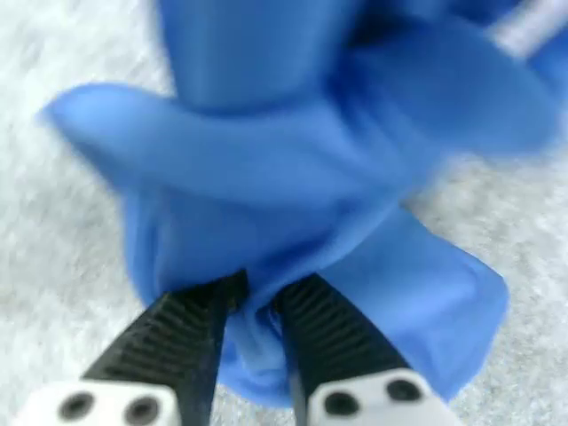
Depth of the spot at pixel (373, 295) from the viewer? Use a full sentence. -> Relative to the camera, the spot at pixel (373, 295) sits at a depth of 16.1 cm.
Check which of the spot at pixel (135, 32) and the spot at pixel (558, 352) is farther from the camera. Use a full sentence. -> Between the spot at pixel (135, 32) and the spot at pixel (558, 352), the greater distance from the camera belongs to the spot at pixel (558, 352).
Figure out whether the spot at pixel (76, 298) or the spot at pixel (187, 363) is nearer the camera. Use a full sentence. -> Between the spot at pixel (187, 363) and the spot at pixel (76, 298), the one that comes first in depth is the spot at pixel (187, 363).
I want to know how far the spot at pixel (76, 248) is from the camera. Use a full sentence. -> The distance between the lens and the spot at pixel (76, 248) is 20.4 cm.
